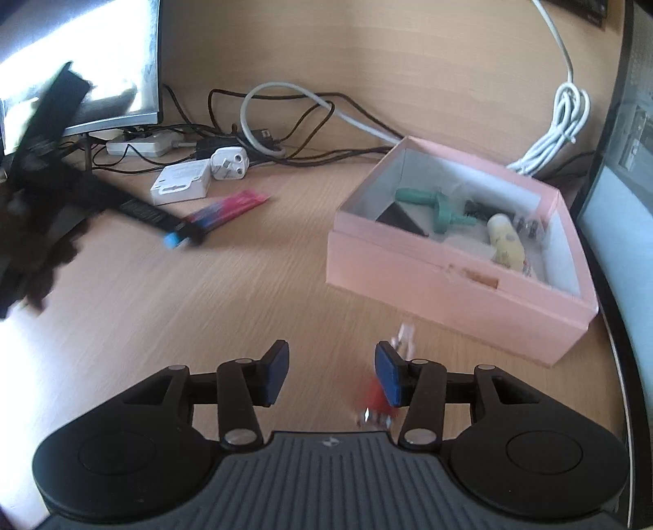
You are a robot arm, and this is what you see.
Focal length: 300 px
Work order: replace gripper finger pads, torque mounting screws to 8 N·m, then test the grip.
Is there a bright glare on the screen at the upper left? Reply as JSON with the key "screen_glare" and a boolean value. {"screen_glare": true}
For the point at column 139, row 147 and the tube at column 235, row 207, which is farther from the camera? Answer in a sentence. The point at column 139, row 147 sits farther back.
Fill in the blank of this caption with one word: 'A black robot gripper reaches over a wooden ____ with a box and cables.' desk
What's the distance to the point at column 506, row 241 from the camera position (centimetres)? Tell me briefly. Close to 25.4cm.
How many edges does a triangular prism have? Nine edges
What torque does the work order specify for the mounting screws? 8 N·m
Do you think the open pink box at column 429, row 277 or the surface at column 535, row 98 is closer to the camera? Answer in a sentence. The open pink box at column 429, row 277 is closest.
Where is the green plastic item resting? Inside the open pink box
